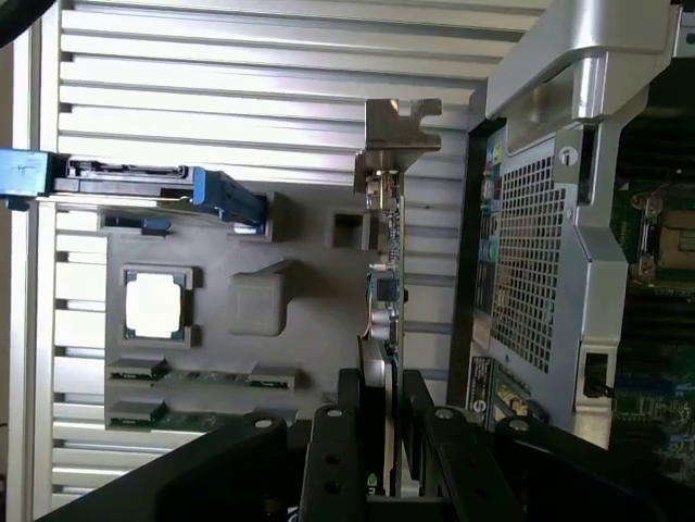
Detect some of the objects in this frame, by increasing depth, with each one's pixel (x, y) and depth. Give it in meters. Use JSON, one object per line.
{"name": "green circuit board", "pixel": [653, 223], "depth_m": 0.328}
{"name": "cpu processor", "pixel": [158, 308], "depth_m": 0.332}
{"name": "green circuit board", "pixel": [173, 377], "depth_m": 0.336}
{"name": "green circuit board", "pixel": [205, 422], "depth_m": 0.340}
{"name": "gray foam tray", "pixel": [327, 314], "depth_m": 0.349}

